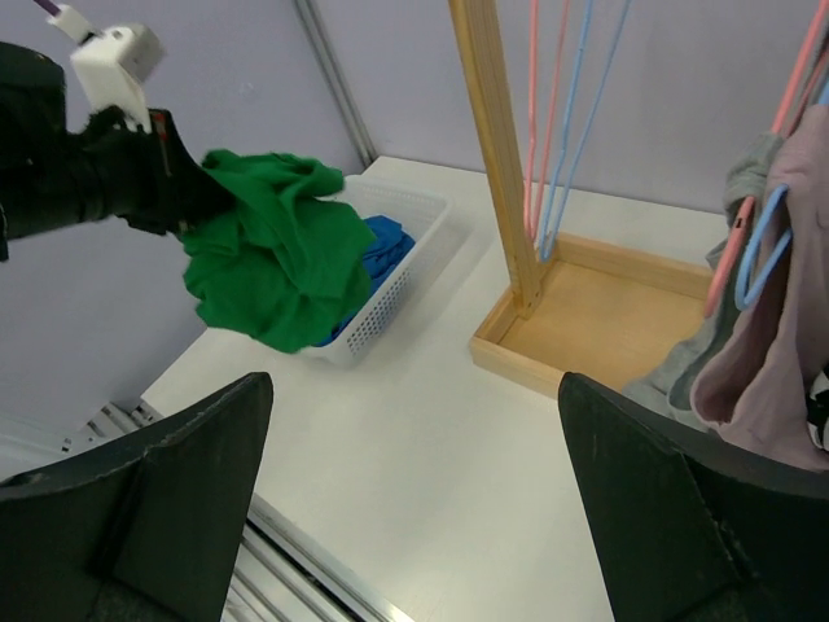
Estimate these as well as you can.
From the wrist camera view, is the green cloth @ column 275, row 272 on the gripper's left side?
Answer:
yes
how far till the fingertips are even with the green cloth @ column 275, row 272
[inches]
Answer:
11.5 in
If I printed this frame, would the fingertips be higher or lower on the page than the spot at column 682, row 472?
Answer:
higher
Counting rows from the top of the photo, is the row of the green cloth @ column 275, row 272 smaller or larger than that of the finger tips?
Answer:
smaller
